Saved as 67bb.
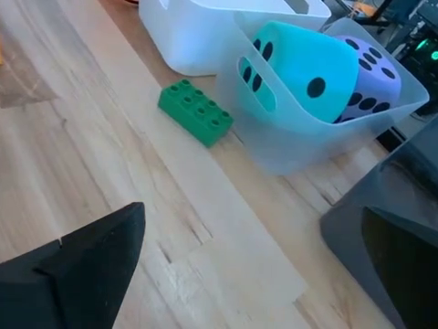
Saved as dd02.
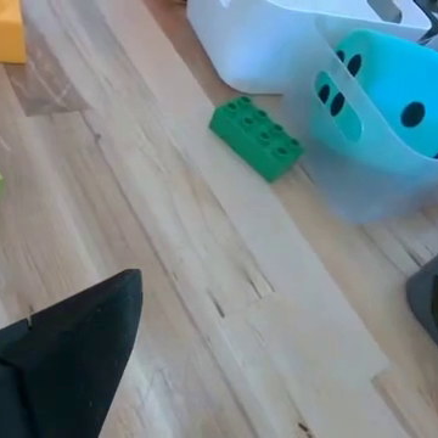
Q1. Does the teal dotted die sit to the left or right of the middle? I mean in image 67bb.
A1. right

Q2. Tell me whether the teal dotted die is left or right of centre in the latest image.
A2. right

